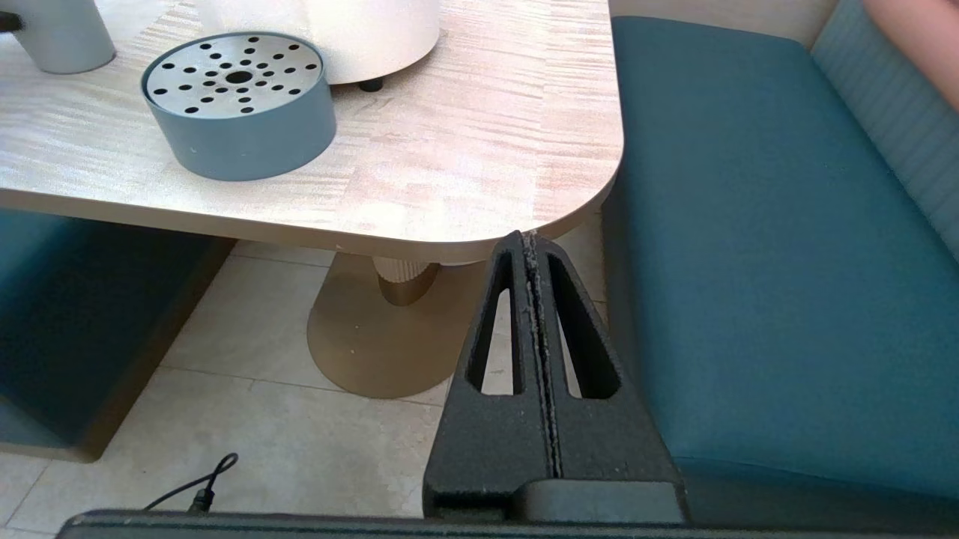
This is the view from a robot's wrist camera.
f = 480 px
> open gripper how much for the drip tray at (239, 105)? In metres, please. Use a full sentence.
The real-world width of the drip tray at (239, 105) is close to 0.112 m.
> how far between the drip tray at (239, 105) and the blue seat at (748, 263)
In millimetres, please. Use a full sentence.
From the drip tray at (239, 105) to the blue seat at (748, 263) it is 654 mm.
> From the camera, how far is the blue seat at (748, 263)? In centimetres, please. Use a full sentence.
The camera sees the blue seat at (748, 263) at a depth of 67.5 cm.
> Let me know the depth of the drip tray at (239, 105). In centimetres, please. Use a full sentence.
From the lens, the drip tray at (239, 105) is about 31.2 cm away.
